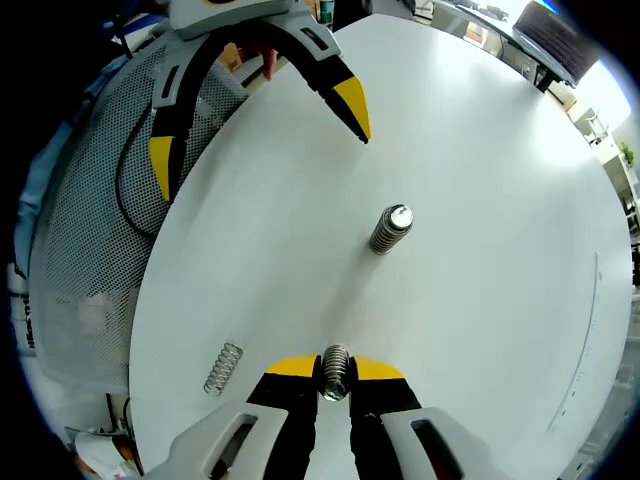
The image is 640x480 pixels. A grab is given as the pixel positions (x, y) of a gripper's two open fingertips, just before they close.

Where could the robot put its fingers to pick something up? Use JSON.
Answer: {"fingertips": [[363, 214], [410, 254]]}

